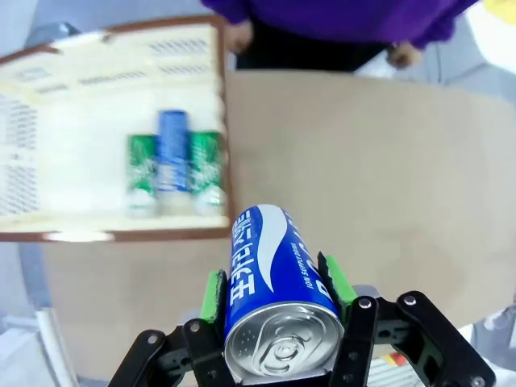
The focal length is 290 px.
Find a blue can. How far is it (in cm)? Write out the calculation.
Pixel: (172, 137)
Edges: (173, 110), (173, 191)
Apparent size = 191 - 110 = 81 px
Real size ≈ 12.8 cm
Distance = focal length * real size / apparent size = 290 * 12.8 / 81 = 45.8 cm
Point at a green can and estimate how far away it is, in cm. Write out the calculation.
Pixel: (208, 193)
Edges: (203, 131), (209, 214)
Apparent size = sqrt((209 - 203)^2 + (214 - 131)^2) = 83 px
Real size ≈ 12.9 cm
Distance = focal length * real size / apparent size = 290 * 12.9 / 83 = 45.1 cm
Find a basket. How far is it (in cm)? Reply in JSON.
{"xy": [79, 93], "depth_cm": 45.5}
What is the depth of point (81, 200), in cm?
47.0
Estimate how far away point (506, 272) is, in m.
0.591
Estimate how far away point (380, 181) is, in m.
0.534
